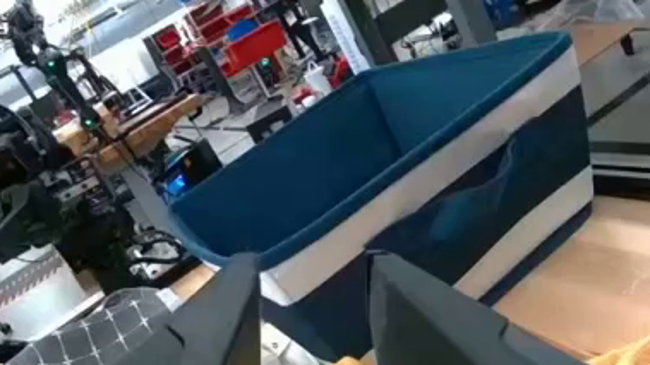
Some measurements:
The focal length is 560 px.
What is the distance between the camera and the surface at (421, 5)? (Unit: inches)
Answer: I'd estimate 106.6 in.
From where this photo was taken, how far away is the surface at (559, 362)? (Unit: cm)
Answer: I'd estimate 6.9 cm.
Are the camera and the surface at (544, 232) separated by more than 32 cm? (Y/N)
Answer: Y
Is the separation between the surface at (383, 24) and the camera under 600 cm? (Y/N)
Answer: Y
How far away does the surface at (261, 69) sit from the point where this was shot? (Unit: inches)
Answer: I'd say 187.6 in.
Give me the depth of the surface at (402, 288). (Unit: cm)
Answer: It's about 9.1 cm away.
